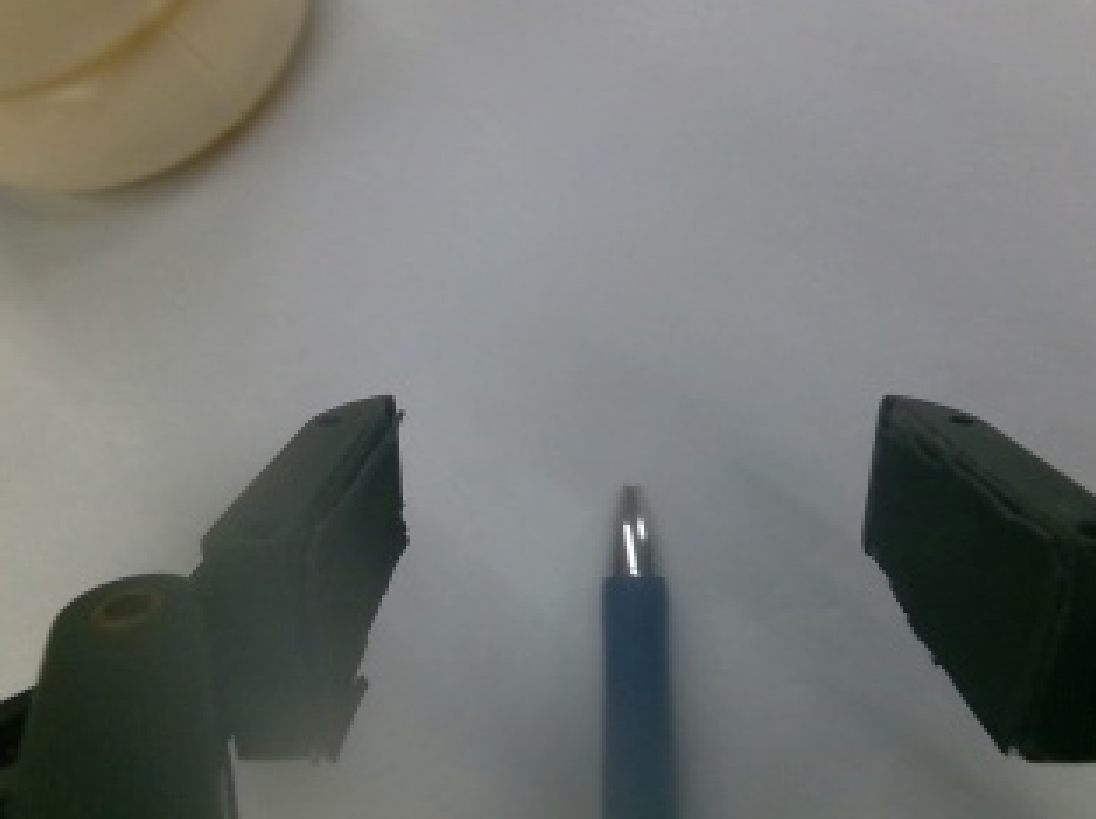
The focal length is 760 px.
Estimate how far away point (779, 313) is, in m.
0.15
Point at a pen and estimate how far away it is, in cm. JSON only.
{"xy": [635, 642], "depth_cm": 12.9}
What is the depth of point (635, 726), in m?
0.12
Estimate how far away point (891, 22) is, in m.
0.16
